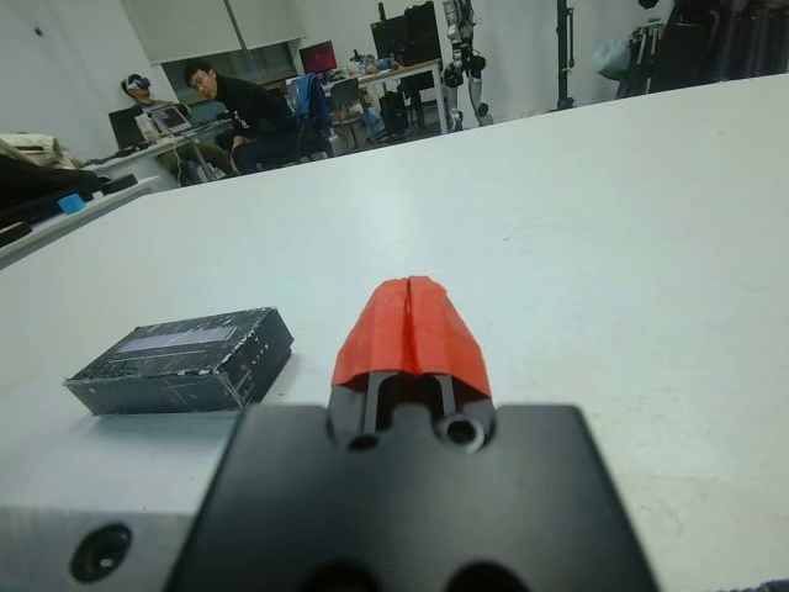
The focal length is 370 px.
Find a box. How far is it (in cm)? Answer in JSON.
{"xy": [217, 363], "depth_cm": 17.6}
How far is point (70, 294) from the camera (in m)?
0.417
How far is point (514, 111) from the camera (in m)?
2.875
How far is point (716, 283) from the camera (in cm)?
18.2
